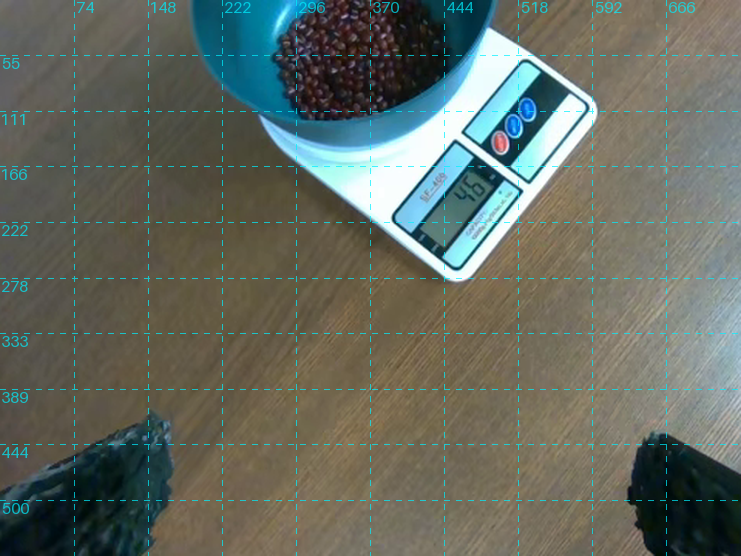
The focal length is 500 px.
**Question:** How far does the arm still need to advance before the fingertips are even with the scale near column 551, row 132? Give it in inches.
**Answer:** About 10.4 inches.

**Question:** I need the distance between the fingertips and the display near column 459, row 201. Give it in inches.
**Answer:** About 9.5 inches.

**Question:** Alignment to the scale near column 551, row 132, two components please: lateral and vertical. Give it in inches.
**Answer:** Right: 3.6 inches; up: 0.6 inches.

